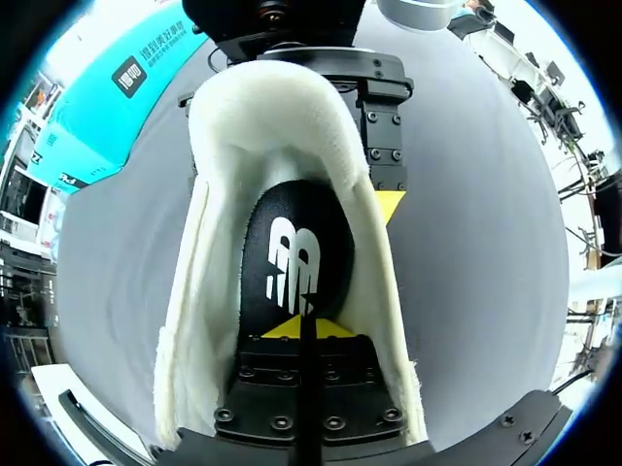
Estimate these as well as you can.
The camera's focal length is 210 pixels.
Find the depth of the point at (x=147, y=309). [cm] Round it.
about 14 cm
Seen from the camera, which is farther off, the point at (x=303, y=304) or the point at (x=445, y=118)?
the point at (x=445, y=118)
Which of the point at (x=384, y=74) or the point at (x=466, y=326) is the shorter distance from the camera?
the point at (x=384, y=74)
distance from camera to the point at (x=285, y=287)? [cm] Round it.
about 11 cm
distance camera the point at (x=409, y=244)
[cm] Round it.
about 14 cm
